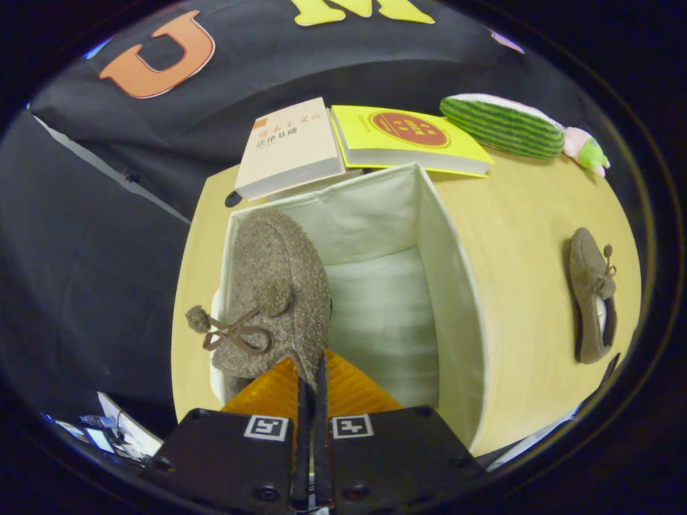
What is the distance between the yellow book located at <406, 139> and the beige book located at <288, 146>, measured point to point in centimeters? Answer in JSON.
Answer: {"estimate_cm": 18.8}
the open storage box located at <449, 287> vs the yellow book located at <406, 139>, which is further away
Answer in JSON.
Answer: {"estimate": "yellow book"}
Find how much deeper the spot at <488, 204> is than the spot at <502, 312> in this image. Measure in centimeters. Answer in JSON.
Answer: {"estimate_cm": 7.5}
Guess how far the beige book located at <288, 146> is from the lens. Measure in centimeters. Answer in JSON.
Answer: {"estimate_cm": 33.3}
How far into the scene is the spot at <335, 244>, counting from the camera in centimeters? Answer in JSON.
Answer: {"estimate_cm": 29.5}
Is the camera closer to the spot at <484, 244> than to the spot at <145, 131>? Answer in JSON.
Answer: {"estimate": true}
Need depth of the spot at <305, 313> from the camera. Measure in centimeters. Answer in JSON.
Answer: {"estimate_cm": 13.2}
